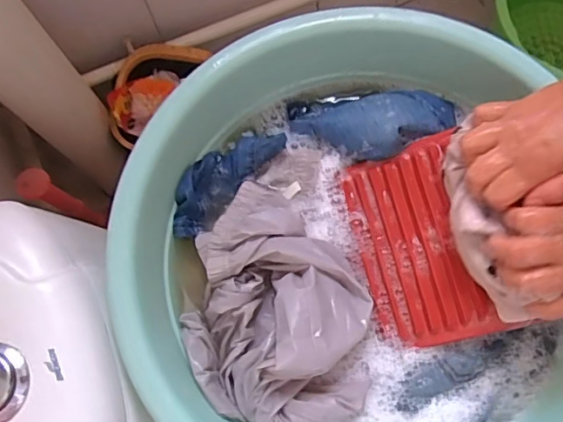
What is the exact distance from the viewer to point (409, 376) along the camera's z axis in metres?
0.488

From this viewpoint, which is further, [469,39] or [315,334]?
[469,39]

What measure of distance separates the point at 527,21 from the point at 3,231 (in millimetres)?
1136

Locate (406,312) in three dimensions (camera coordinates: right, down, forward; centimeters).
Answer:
(12.3, 10.0, 50.3)

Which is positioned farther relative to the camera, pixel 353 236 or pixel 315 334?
pixel 353 236

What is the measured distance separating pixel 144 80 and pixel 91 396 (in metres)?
0.626

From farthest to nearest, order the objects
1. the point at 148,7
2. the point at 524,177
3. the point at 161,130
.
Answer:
the point at 148,7 → the point at 161,130 → the point at 524,177

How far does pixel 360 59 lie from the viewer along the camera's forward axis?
22.08 inches

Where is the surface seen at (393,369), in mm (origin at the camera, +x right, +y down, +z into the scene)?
(107, 151, 490)

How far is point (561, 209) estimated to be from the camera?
1.315 feet

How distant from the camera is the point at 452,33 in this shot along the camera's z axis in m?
0.526

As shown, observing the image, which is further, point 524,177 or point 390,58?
point 390,58

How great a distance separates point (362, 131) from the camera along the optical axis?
1.728 ft

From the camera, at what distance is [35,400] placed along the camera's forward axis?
42.8cm

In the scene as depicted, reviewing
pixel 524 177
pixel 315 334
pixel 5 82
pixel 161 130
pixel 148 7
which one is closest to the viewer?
pixel 524 177

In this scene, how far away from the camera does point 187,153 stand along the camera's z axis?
546 millimetres

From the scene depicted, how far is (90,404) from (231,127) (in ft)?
0.999

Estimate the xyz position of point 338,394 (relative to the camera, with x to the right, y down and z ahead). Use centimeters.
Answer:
(5.2, 16.6, 46.4)

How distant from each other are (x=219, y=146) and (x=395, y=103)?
194 millimetres

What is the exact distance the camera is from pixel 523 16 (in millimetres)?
1167

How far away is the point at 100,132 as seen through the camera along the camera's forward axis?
909mm

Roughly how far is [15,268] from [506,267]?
419 millimetres

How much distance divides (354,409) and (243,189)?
9.47 inches
